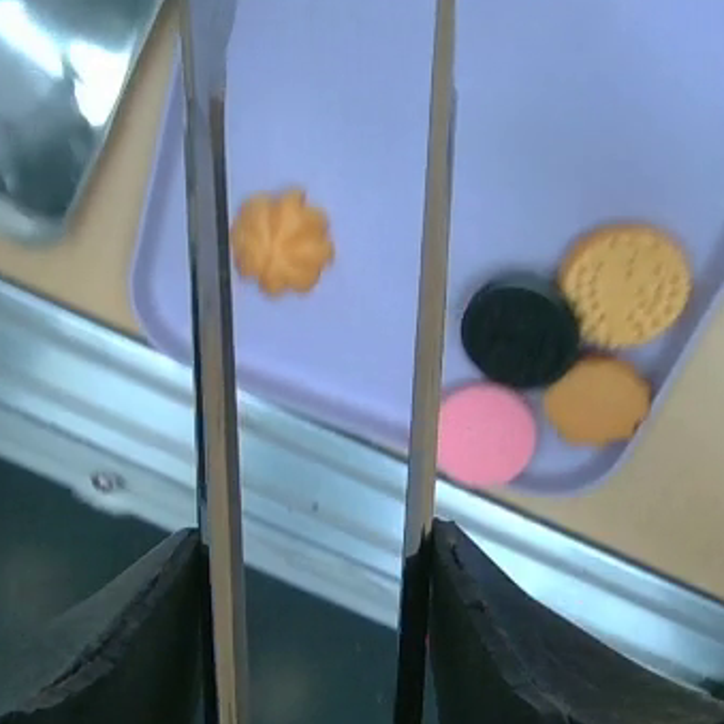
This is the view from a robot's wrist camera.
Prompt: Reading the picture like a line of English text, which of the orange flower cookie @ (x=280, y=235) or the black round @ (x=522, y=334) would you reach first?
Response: the orange flower cookie

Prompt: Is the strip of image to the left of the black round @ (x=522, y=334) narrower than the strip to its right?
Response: no

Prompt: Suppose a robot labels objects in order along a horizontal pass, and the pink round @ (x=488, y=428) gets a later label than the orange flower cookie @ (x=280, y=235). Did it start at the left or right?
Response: left

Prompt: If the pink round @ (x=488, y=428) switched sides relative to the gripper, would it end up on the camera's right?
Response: no

